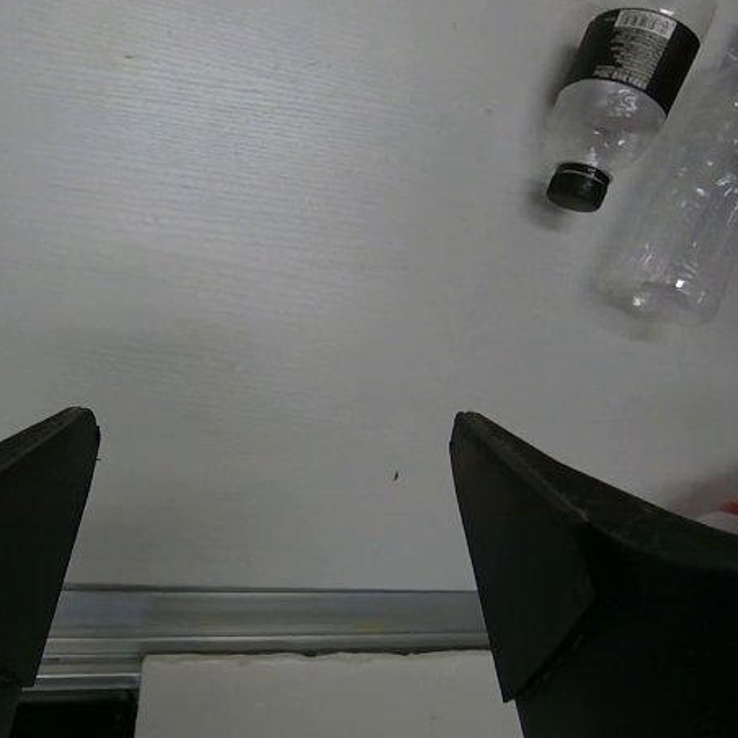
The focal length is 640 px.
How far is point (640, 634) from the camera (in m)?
0.067
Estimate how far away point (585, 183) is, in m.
0.364
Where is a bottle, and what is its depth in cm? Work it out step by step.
Location: (637, 53)
Opposite edges: (575, 62), (670, 109)
Span in pixels = √((670 - 575)² + (109 - 62)²) = 106 px
Physical span ≈ 5.8 cm
Depth = focal length × physical span / span in pixels = 640 × 5.8 / 106 = 35.0 cm
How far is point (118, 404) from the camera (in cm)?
35.9
